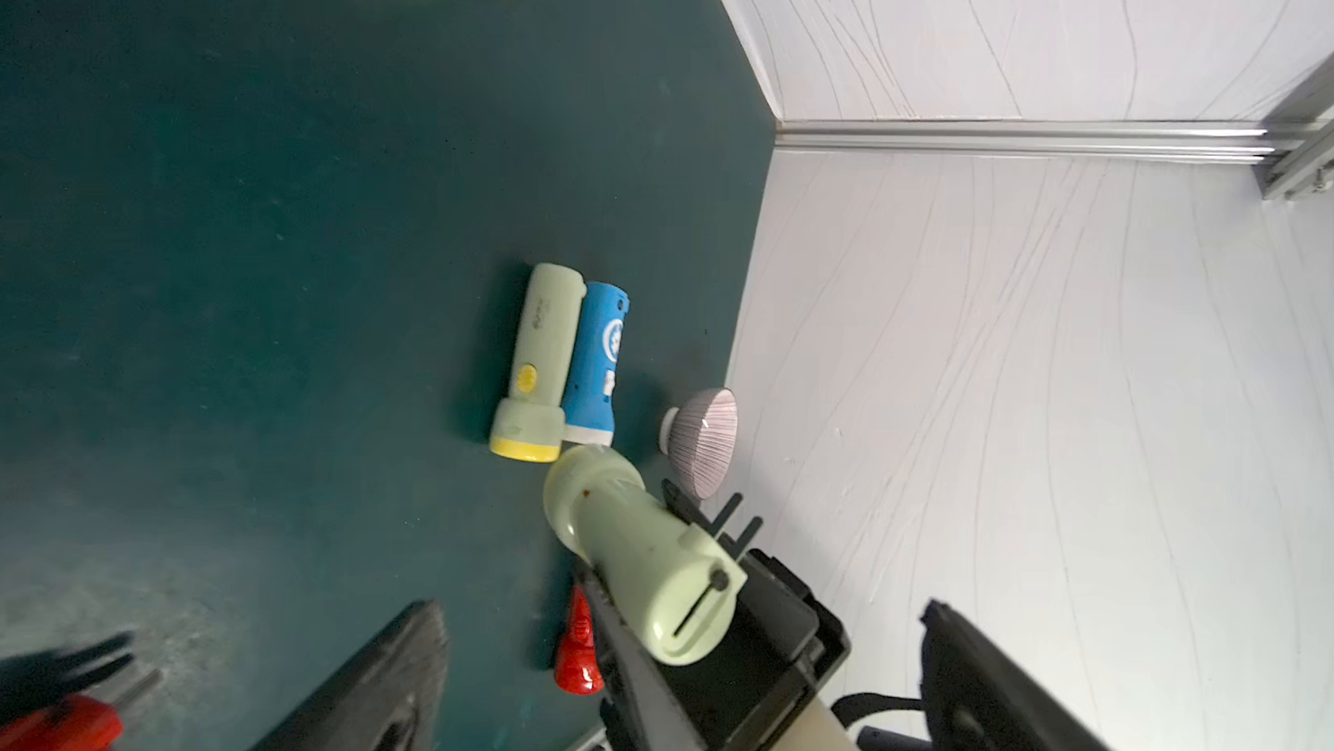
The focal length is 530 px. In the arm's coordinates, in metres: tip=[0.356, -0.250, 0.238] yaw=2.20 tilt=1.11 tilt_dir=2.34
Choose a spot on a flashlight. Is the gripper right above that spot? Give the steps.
Flashlight: pixel (639, 557)
Spot straight below the gripper: (121, 381)
Error right in the image ≈ 0.067 m
Error up in the image ≈ -0.057 m
Image right, in the arm's axes = (cos(yaw), sin(yaw)) = (cos(2.20), sin(2.20)) = (-0.589, 0.808)
Image up, in the arm's axes = (-sin(yaw), cos(yaw)) = (-0.808, -0.589)
Move = error right × image right + error up × image up = 0.067 × (-0.589, 0.808) + (-0.057) × (-0.808, -0.589) = (0.007, 0.088) m
Goal = tip + move = (0.356, -0.250) + (0.007, 0.088) = (0.363, -0.162) m
Distance to move = √(0.007² + 0.088²) = 0.088 m
Lined up (within 0.02 m)? 0.088 ≥ 0.02, so no
